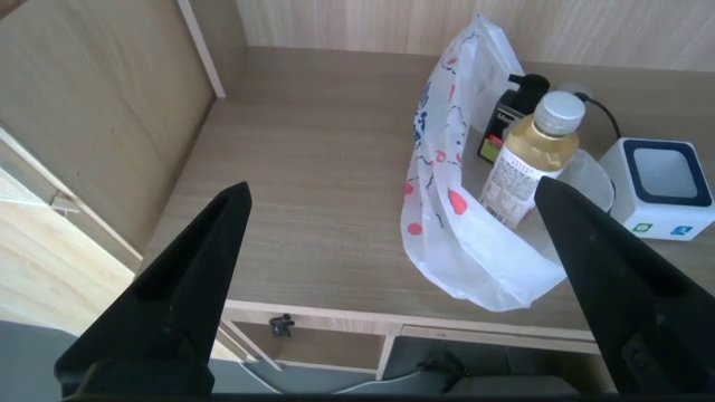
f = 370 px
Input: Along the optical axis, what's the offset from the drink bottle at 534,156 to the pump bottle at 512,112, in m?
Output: 0.088
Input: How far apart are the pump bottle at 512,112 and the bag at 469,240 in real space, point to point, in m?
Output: 0.177
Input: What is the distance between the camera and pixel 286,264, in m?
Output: 0.431
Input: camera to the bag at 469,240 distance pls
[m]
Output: 0.377
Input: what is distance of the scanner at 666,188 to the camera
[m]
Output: 0.426
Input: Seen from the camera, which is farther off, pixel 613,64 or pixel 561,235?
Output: pixel 613,64
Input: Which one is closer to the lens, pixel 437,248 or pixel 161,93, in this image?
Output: pixel 437,248
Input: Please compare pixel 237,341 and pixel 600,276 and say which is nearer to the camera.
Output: pixel 600,276
